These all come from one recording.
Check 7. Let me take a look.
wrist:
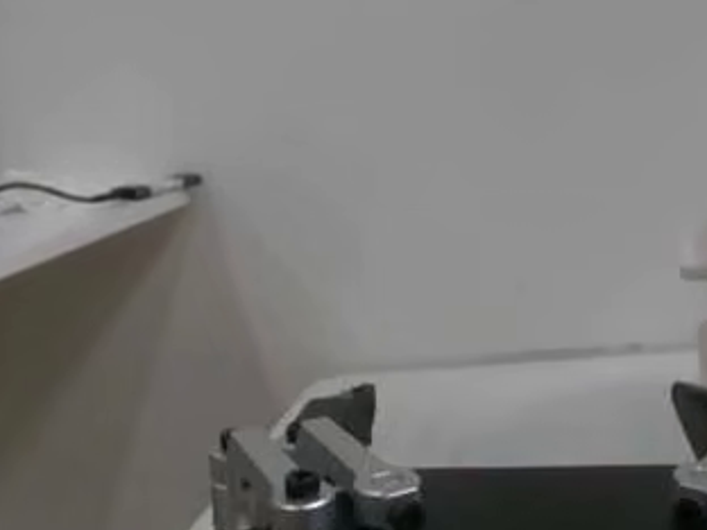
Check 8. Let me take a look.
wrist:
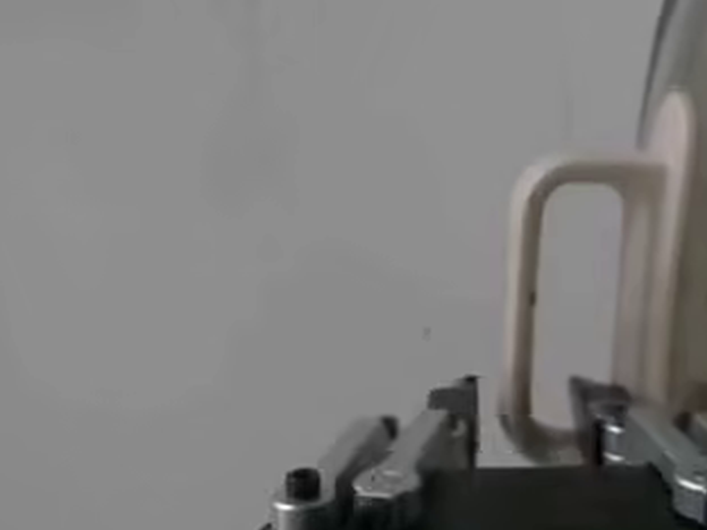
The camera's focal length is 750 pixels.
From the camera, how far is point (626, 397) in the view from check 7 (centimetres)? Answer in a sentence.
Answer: In camera coordinates, point (626, 397) in the view from check 7 has a depth of 60.1 cm.
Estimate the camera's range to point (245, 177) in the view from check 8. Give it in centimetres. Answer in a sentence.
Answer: The distance between the lens and point (245, 177) in the view from check 8 is 53.9 cm.
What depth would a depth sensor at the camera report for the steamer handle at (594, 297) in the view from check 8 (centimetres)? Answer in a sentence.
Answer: The scene depth at the steamer handle at (594, 297) in the view from check 8 is 50.4 cm.
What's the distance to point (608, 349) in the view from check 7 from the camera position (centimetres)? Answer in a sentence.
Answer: Seen from the camera, point (608, 349) in the view from check 7 lies at a depth of 68.9 cm.
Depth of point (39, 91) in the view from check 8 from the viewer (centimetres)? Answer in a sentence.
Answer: The picture puts point (39, 91) in the view from check 8 at a depth of 56.0 cm.
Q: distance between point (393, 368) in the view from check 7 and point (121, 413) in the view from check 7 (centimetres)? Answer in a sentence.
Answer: The distance separating point (393, 368) in the view from check 7 and point (121, 413) in the view from check 7 is roughly 32.0 cm.
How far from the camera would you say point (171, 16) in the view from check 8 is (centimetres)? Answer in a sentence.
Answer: The picture puts point (171, 16) in the view from check 8 at a depth of 53.4 cm.
